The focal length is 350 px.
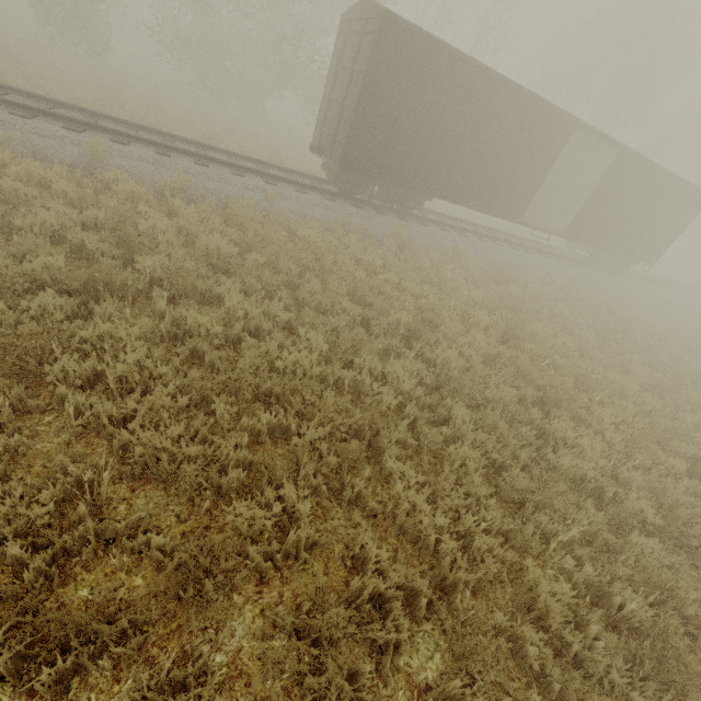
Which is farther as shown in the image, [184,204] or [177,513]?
[184,204]

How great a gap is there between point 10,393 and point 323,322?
4400mm

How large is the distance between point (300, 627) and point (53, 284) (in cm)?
519

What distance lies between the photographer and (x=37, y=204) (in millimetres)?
6246

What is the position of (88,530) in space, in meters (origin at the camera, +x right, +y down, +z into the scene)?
(-2.06, 1.42, 2.76)

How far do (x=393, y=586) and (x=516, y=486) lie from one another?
7.22 ft

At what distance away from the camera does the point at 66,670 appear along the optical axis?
2225 millimetres

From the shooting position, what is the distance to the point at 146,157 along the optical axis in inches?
362

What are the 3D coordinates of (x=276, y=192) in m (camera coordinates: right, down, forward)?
(-2.25, -4.82, 10.67)

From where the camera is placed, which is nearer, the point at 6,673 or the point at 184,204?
the point at 6,673

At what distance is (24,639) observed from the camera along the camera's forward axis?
2.25m

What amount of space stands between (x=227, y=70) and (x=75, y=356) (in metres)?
26.7

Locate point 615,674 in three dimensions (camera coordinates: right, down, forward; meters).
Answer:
(2.30, 2.82, 3.05)

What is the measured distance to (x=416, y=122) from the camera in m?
10.4

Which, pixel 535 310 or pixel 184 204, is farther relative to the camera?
pixel 535 310

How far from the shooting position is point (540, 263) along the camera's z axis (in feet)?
52.2

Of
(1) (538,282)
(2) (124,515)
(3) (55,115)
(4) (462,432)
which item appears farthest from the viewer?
(1) (538,282)

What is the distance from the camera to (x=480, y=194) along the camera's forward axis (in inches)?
499

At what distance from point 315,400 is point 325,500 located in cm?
116

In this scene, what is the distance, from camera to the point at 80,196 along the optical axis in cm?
676

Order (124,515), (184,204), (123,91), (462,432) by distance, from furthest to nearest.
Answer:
(123,91) → (184,204) → (462,432) → (124,515)

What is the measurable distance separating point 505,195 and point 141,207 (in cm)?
1194

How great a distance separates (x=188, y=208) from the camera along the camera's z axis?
8.01 metres
